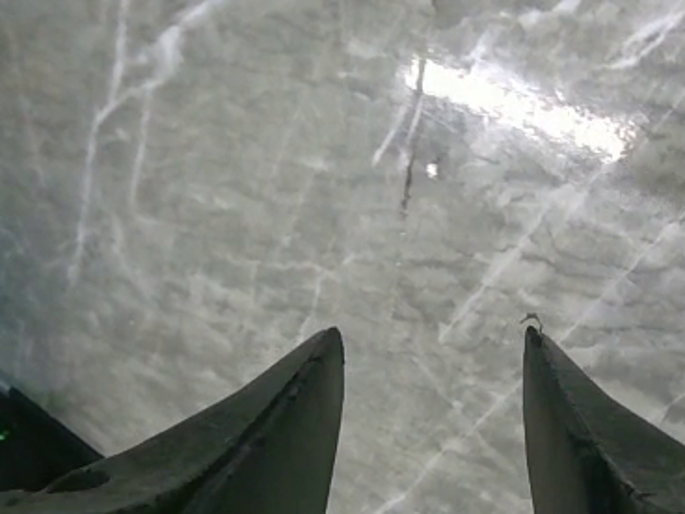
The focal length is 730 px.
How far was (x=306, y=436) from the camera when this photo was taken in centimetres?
11.6

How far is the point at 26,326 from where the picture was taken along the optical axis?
46.0 cm

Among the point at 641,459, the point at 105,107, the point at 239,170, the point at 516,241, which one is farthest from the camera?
the point at 105,107

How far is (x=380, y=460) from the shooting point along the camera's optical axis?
29.2 cm

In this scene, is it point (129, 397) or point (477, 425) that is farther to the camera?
point (129, 397)

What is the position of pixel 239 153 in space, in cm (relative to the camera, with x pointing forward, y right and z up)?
(28.2, -3.8, 3.8)

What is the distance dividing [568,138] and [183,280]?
7.81 inches

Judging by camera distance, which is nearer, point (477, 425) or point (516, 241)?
point (516, 241)

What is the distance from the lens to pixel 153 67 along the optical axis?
11.67 inches

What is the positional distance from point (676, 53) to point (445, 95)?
6.9 cm

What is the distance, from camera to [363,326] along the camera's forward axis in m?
0.270

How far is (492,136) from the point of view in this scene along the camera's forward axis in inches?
8.15

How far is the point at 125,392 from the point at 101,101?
0.528 ft

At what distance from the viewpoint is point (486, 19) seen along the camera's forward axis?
196 mm

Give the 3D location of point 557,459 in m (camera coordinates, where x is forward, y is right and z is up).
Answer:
(0.093, 0.028, -0.027)

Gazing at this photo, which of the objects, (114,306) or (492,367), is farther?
(114,306)

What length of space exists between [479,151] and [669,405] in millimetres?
92

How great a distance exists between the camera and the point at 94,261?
382mm

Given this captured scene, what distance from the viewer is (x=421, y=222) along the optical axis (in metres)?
0.236

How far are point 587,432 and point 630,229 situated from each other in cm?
11.5

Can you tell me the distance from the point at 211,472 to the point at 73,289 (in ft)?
1.135

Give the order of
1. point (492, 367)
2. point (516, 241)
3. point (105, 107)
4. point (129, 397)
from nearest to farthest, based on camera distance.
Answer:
point (516, 241)
point (492, 367)
point (105, 107)
point (129, 397)

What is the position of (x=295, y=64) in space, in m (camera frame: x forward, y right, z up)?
(0.248, -0.015, 0.064)
